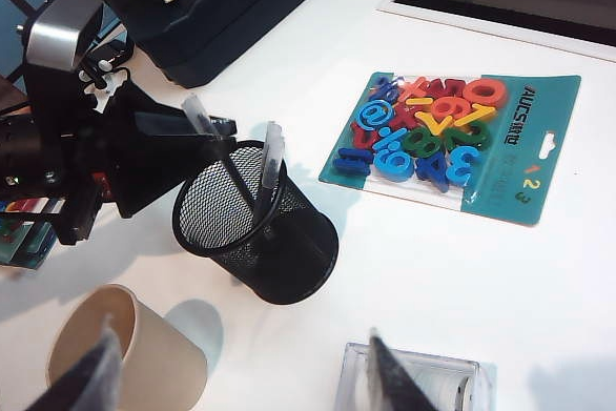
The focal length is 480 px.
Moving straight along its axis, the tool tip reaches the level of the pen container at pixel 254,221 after 190 mm.
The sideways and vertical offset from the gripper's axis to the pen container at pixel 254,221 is 16 mm to the left and 124 mm down.
